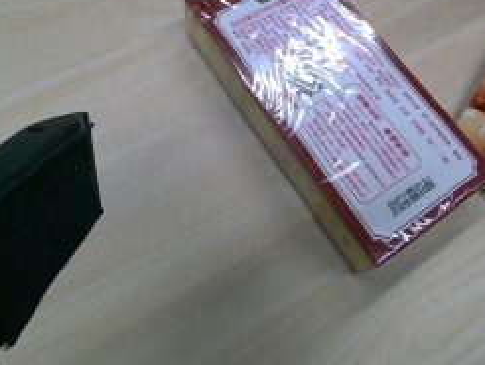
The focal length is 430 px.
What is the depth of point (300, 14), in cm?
16.9
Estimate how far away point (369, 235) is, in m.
0.14
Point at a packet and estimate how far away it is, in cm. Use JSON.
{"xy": [381, 162], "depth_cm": 14.6}
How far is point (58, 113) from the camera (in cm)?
16.6
